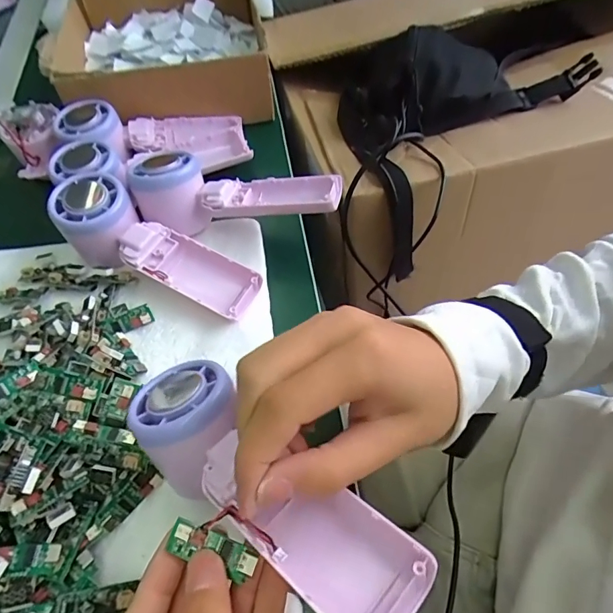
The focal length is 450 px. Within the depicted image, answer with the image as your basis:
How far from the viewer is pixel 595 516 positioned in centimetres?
29.6

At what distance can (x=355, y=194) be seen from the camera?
42.3 centimetres

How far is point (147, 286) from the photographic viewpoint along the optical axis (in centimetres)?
34.7

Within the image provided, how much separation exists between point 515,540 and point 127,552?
271 mm

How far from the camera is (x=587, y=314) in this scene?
27.5 cm

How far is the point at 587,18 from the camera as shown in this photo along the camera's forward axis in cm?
58.2

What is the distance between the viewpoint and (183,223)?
1.176 feet

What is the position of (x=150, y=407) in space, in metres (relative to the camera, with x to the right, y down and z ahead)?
(-0.081, 0.052, 0.233)

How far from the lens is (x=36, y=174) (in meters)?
0.402

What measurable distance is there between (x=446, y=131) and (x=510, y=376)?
1.063ft

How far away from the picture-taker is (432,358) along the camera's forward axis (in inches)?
8.25

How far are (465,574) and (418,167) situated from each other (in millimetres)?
353

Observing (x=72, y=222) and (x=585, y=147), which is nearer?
(x=72, y=222)

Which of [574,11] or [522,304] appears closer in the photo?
[522,304]

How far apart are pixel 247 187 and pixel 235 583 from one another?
0.278m

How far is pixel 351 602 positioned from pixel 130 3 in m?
0.618

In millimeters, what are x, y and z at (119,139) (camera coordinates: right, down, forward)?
(-168, -151, 407)

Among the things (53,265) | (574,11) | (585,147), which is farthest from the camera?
(574,11)

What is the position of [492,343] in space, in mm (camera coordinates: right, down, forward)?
(99, 19, 240)

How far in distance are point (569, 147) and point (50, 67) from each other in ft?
1.582

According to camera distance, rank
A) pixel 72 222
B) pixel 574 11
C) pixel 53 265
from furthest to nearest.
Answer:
1. pixel 574 11
2. pixel 53 265
3. pixel 72 222

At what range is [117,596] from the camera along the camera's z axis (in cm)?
23.1

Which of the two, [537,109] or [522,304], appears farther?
[537,109]
